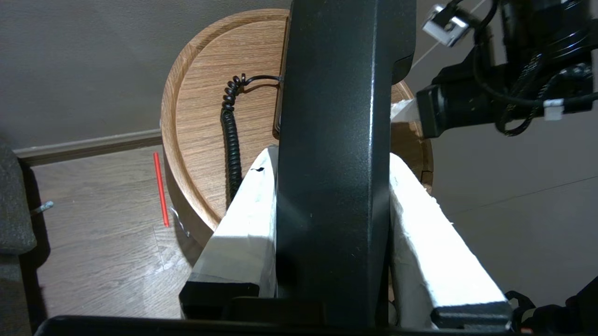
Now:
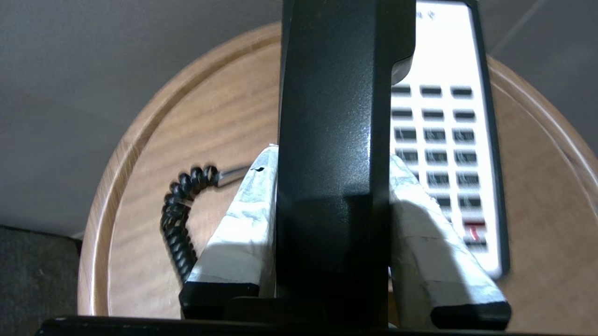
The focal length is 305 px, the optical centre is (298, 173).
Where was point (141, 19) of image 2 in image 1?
out of view
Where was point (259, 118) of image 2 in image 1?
[267, 56]
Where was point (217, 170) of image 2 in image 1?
[243, 76]
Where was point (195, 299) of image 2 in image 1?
on the gripper
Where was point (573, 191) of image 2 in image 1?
[418, 133]
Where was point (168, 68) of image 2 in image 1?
[188, 17]
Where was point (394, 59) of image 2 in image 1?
on the gripper
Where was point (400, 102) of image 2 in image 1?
hidden
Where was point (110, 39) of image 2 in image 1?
out of view
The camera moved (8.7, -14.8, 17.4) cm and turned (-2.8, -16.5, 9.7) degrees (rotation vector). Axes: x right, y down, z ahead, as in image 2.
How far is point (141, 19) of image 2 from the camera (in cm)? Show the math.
Same point in image 1: out of view, so can't triangulate
Depth ~ 32.8 cm
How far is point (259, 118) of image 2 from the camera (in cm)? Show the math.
Same point in image 1: (267, 56)
Lens distortion: small
With the camera's turn undone = (267, 56) rotated by (2.8, 16.5, -9.7) degrees = (334, 38)
Parallax in y = 38 - 118 = -80 px
Pixels from centre = 38 - 173 = -135 px
Depth = (focal length * move down - pixels from centre * move ahead) / parallax = (305 * (-14.8) - (-135) * 17.4) / (-80) = (-4514 - (-2349)) / (-80) = -2165 / (-80) = 27.1 cm
